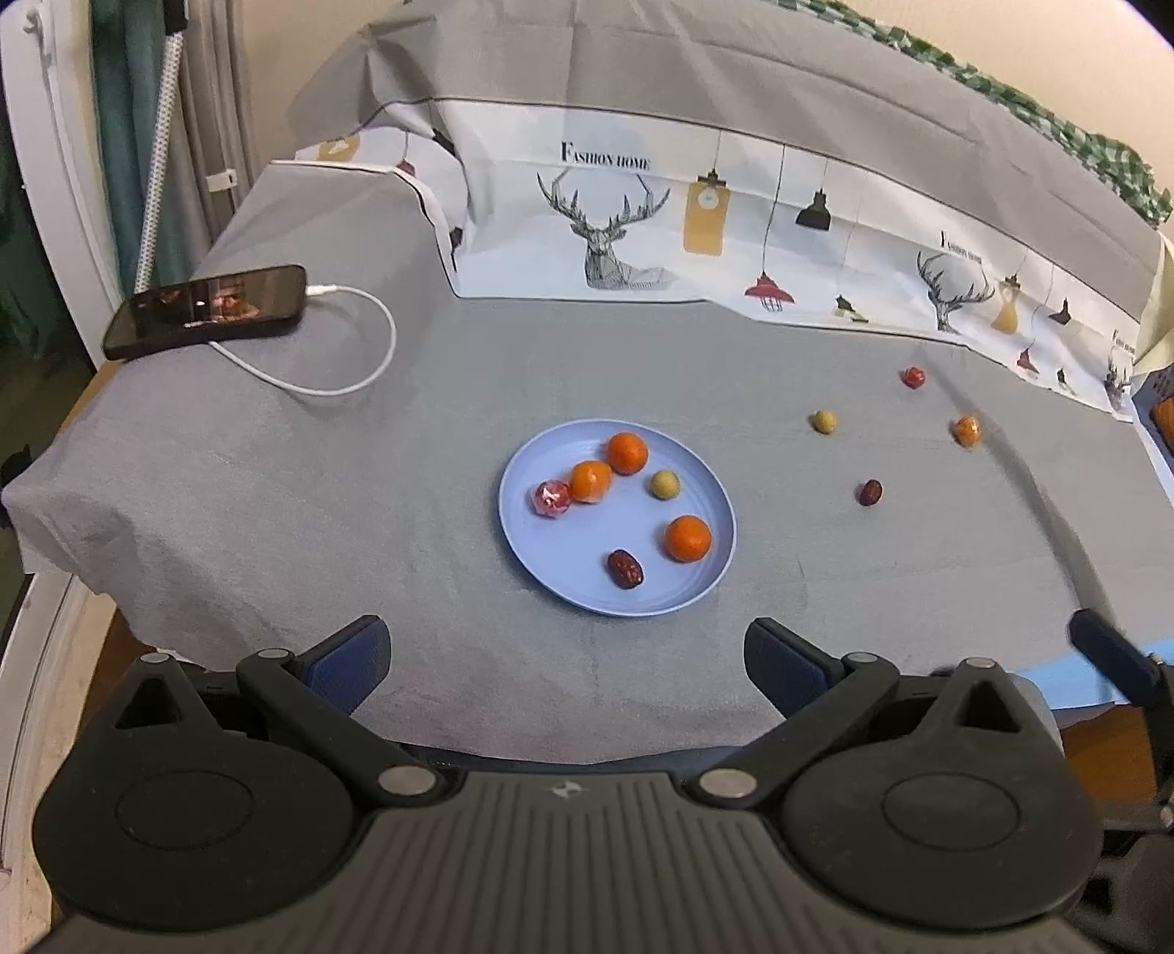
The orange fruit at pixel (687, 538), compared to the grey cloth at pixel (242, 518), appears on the right side in the image.
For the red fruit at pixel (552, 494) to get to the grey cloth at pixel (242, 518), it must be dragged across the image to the left.
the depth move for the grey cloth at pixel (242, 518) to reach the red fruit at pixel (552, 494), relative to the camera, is farther
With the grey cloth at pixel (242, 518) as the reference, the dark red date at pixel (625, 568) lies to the right in the picture.
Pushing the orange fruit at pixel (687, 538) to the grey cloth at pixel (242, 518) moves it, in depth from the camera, closer
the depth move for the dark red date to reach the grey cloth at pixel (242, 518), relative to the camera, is closer
